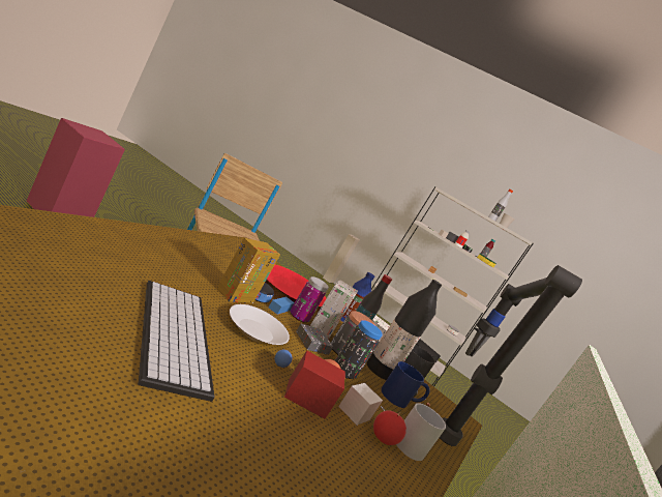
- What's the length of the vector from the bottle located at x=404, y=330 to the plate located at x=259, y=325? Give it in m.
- 0.400 m.
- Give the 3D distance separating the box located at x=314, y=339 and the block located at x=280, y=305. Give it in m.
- 0.153 m.
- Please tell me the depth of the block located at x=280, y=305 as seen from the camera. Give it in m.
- 1.278 m.
